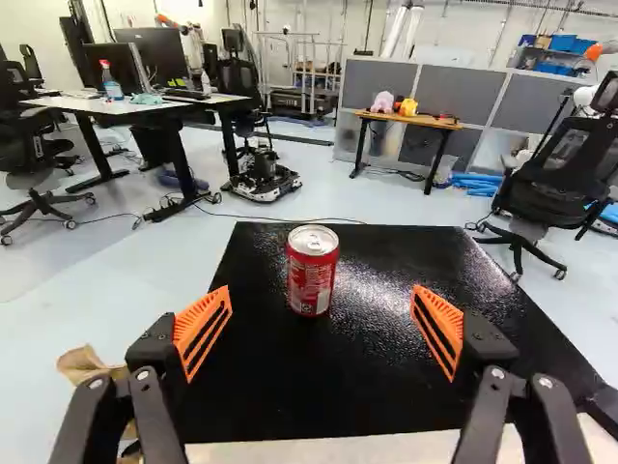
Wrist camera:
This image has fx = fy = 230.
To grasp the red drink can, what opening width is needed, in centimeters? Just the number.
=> 6
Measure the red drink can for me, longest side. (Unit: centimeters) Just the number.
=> 12
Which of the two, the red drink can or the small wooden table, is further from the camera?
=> small wooden table
